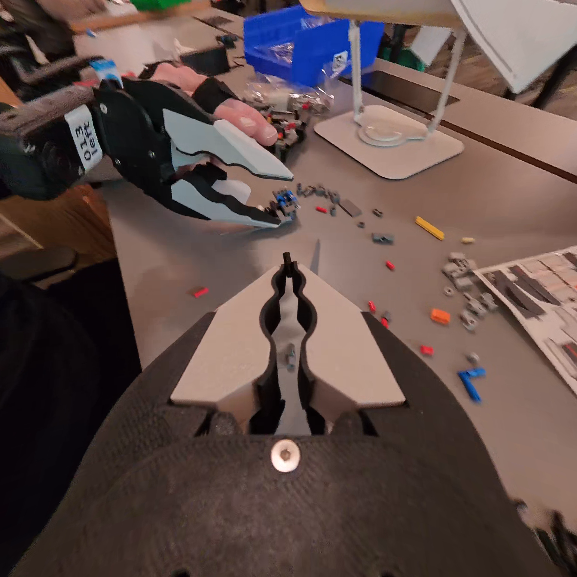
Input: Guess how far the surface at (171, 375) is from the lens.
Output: about 2.7 inches
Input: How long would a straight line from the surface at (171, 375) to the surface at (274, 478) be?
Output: about 1.6 inches
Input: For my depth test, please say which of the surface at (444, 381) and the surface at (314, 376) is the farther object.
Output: the surface at (444, 381)
